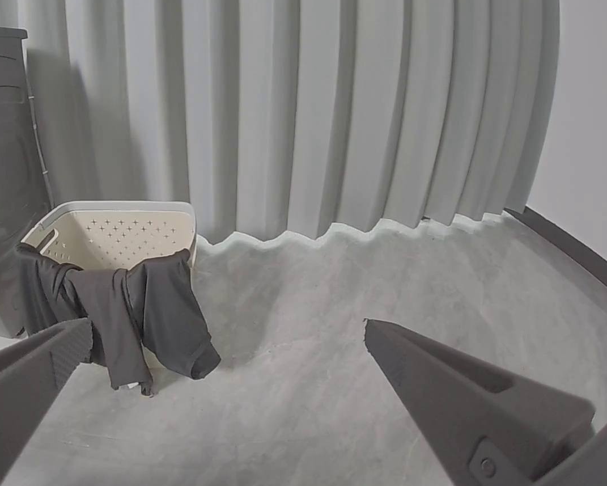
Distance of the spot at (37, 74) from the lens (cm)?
Depth: 59.5 centimetres.
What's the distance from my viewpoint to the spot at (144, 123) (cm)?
It's 85.7 centimetres away.
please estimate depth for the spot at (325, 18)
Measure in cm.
I'd say 80.8 centimetres.
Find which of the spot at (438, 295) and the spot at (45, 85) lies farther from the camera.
The more distant is the spot at (438, 295).
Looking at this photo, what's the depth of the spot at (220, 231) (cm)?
Around 112.8 centimetres.
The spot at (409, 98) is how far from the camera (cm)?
109.5 centimetres.
